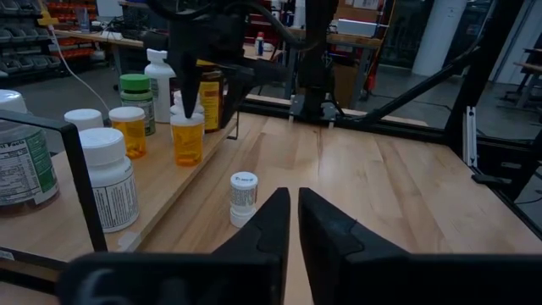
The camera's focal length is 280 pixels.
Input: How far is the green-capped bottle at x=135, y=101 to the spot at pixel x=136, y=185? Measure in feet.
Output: 0.5 ft.
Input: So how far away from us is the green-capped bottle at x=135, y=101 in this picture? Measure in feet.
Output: 1.4 ft.
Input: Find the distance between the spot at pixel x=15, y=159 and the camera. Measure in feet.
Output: 0.8 ft.
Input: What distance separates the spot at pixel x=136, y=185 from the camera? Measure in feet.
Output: 1.1 ft.
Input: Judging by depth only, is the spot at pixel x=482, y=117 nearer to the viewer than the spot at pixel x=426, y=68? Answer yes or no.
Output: Yes.
